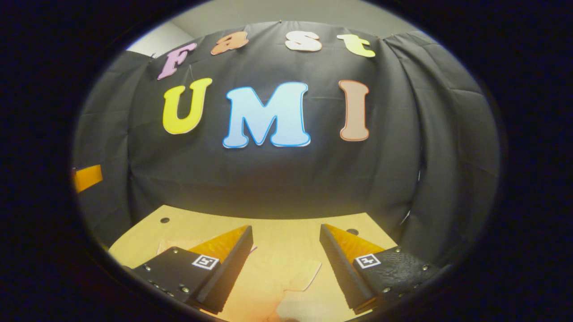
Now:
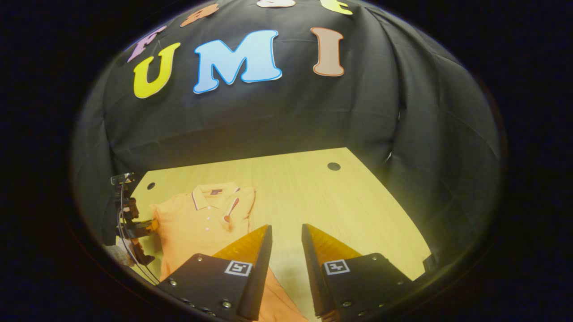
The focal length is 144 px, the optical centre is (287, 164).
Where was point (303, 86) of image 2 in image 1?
[329, 152]
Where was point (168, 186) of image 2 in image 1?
[184, 227]
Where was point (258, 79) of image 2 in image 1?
[287, 144]
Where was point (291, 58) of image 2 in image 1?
[319, 120]
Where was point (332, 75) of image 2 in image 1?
[358, 139]
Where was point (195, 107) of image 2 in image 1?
[223, 160]
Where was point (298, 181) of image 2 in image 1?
[316, 248]
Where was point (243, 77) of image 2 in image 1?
[273, 139]
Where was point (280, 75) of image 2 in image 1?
[308, 141]
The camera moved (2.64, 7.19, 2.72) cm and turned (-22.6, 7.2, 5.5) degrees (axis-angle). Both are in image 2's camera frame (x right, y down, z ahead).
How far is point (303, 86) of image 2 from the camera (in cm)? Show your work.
In image 1: (329, 152)
Lens distortion: too large to triangulate
Depth ~ 51.3 cm
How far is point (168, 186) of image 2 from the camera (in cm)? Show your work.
In image 1: (184, 227)
Lens distortion: too large to triangulate
Depth ~ 47.4 cm
